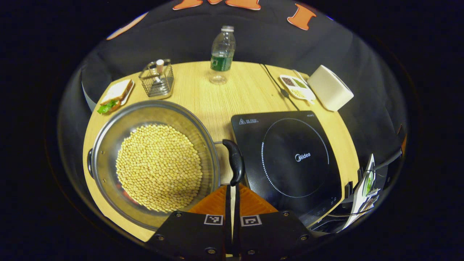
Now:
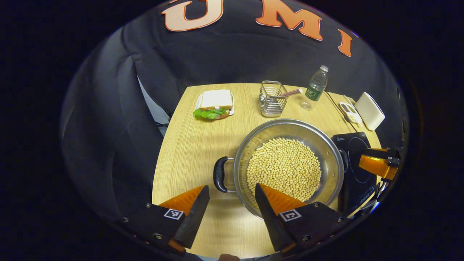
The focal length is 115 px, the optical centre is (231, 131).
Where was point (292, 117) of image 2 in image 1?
[185, 96]
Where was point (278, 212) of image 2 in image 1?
on the gripper
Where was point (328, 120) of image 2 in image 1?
[251, 95]
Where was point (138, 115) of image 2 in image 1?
[82, 116]
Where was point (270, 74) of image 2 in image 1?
[184, 52]
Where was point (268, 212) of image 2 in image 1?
on the gripper
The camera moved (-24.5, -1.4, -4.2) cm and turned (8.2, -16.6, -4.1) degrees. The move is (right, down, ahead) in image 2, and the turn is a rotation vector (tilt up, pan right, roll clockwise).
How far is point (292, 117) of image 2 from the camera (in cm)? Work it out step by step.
In image 1: (185, 96)
Lens distortion: too large to triangulate
Depth ≈ 36.1 cm
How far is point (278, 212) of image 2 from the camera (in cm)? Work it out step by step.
In image 1: it moves with the camera, so can't triangulate
Depth ≈ 6.8 cm
